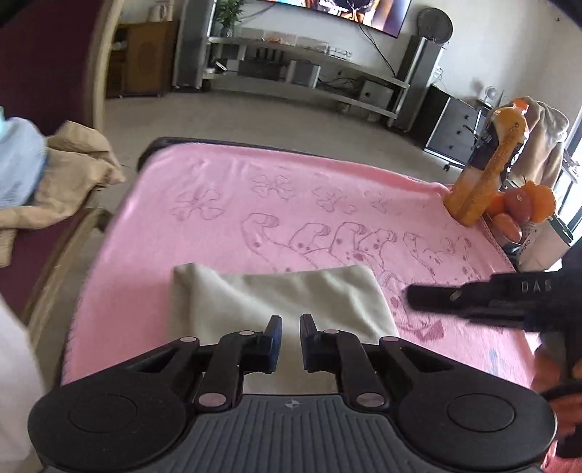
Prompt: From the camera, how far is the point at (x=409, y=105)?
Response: Its depth is about 183.7 centimeters.

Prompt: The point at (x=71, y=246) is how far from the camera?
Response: The depth is 18.8 centimeters.

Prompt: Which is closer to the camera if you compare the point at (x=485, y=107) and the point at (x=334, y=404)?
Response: That's the point at (x=334, y=404).

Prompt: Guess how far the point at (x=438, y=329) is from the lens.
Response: Depth: 23.7 centimeters.

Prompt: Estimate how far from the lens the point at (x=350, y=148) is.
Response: Maybe 124.9 centimeters.

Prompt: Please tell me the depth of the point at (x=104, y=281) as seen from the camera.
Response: 18.9 centimeters, roughly.

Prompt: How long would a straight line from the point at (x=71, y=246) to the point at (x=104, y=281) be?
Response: About 5.5 centimeters, straight-line.

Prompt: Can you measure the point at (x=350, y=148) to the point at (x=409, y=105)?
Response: About 114.3 centimeters.

